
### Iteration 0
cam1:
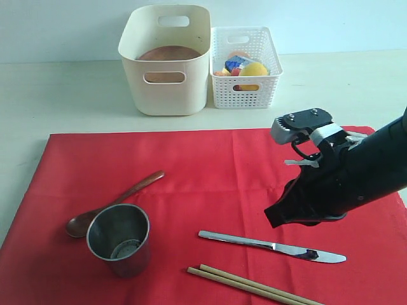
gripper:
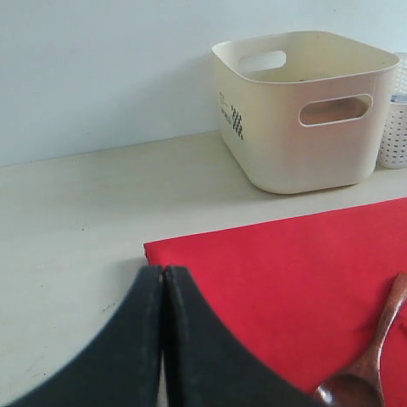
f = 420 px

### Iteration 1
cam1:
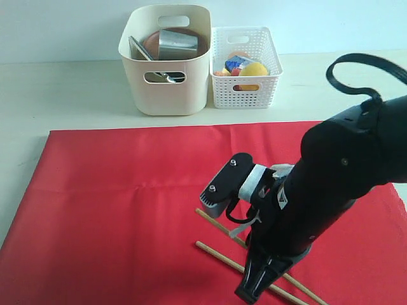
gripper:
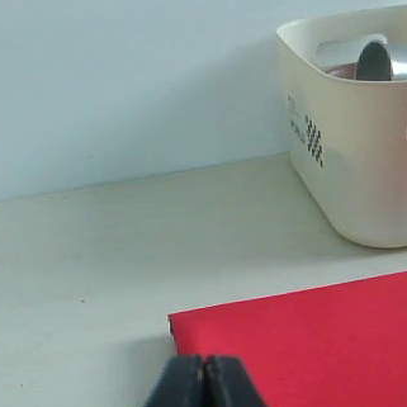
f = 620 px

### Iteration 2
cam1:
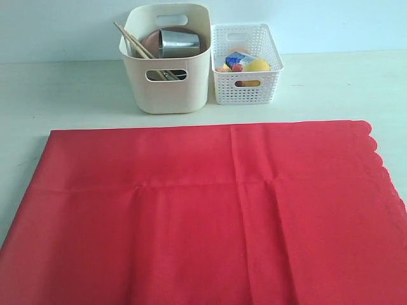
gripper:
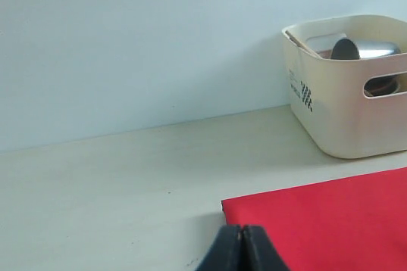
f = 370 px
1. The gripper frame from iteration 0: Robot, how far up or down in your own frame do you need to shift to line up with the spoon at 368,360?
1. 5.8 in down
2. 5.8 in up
1. 5.8 in down
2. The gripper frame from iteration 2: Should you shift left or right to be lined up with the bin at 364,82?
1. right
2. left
1. right
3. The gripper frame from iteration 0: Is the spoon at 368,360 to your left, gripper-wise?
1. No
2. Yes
1. No
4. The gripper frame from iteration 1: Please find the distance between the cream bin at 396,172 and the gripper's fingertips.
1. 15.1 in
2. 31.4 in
1. 15.1 in
